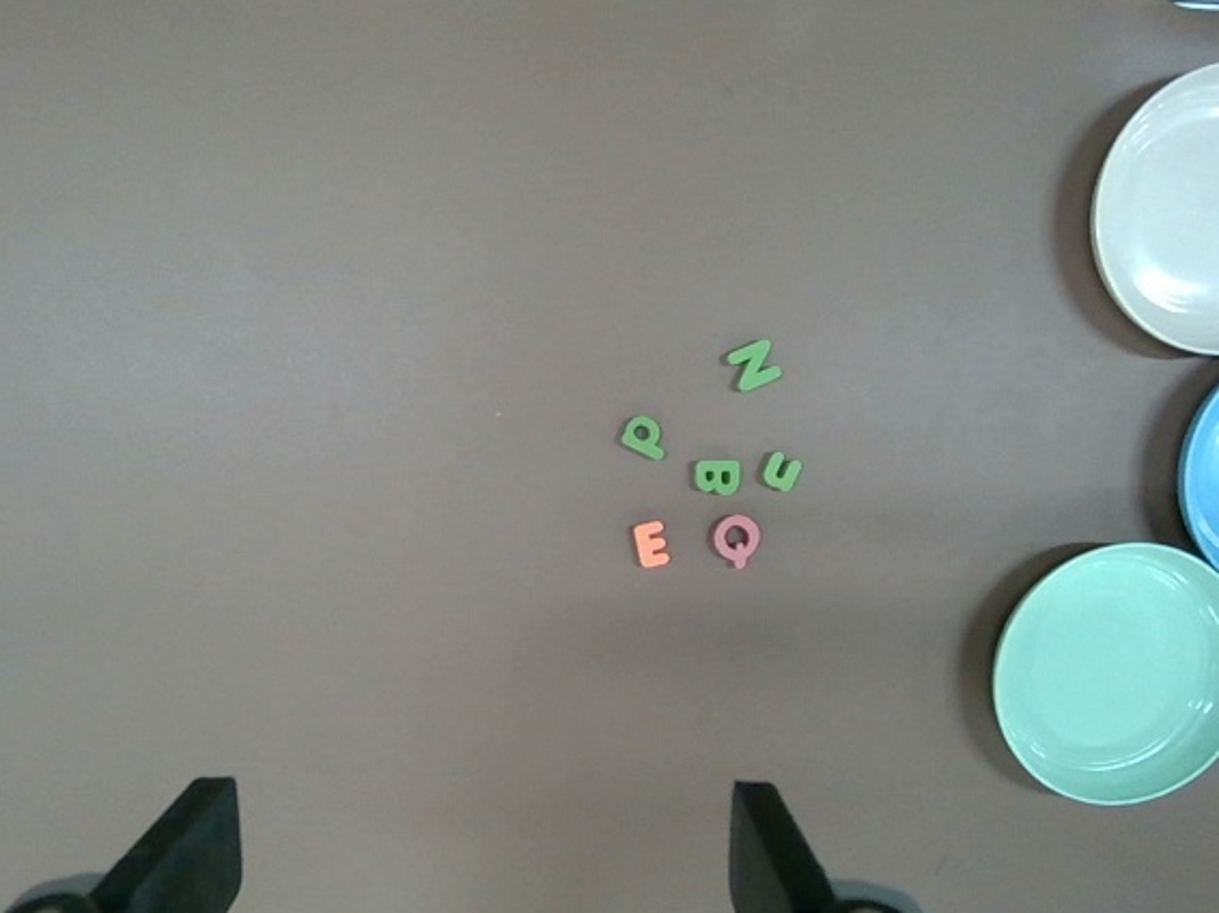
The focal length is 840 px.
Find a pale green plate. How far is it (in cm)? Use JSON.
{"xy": [1110, 672], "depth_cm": 63.3}
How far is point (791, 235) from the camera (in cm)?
59.2
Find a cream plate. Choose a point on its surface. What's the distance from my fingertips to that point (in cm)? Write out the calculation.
Where the fingertips would meet: at (484, 828), depth ≈ 16.4 cm
Cream plate: at (1166, 205), depth ≈ 59.2 cm
Forward = object depth - fingertip depth = 59.2 - 16.4 = 42.8 cm
Right of the fingertips ≈ 46.1 cm
Down from the fingertips ≈ -28.2 cm
Total distance = √(forward² + right² + down²) = √(42.8² + 46.1² + (-28.2)²) = 68.9 cm
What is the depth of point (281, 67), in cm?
56.5
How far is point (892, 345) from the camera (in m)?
0.60
